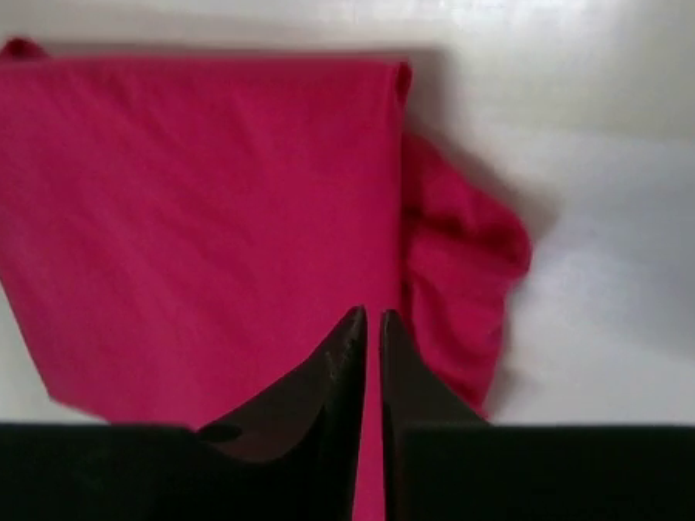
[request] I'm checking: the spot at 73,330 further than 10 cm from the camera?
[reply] yes
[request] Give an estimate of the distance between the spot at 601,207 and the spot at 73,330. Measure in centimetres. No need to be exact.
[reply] around 25 cm
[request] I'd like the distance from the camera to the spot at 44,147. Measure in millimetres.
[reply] around 244 mm
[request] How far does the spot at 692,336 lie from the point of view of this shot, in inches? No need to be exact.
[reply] around 7 in
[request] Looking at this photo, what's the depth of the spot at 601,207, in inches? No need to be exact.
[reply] around 7 in
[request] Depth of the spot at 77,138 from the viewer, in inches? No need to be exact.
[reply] around 9 in
